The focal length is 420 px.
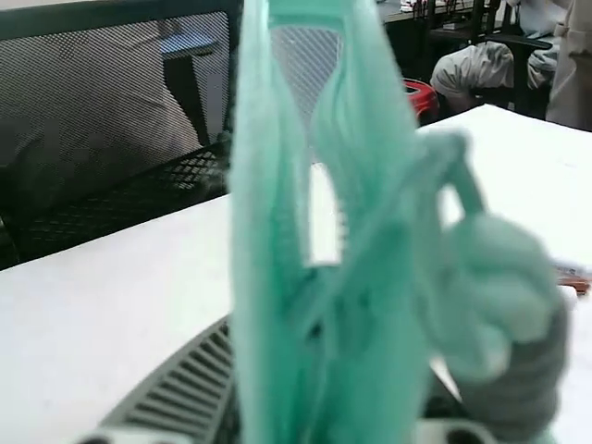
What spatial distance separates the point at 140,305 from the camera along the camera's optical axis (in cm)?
37.8

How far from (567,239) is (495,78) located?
1.48 meters

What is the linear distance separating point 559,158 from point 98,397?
569 millimetres

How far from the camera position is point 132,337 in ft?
1.14

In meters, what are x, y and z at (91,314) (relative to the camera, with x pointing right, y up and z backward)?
(-0.184, -0.082, -0.374)

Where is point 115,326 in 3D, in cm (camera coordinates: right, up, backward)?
(-15.6, -8.8, -36.0)

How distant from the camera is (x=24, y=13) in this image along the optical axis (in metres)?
0.47

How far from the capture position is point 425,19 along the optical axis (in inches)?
78.73

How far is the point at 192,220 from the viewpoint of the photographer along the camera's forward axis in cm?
49.1

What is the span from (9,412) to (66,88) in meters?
0.49

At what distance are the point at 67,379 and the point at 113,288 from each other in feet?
0.33

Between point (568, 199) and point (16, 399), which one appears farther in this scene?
point (568, 199)

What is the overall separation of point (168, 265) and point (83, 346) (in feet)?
0.36

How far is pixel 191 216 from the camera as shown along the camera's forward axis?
500 millimetres

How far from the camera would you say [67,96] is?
62.8cm

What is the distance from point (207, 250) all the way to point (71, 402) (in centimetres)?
18.4

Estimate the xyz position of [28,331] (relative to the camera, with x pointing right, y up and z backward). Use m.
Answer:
(-0.235, -0.094, -0.365)

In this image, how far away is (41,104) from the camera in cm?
61.8

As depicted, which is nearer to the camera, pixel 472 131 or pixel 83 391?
pixel 83 391

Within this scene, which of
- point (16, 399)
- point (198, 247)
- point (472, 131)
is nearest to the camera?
point (16, 399)

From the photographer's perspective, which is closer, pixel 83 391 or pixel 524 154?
pixel 83 391

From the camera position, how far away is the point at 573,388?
0.876 feet

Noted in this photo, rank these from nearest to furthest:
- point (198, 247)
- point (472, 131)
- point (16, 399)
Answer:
point (16, 399), point (198, 247), point (472, 131)
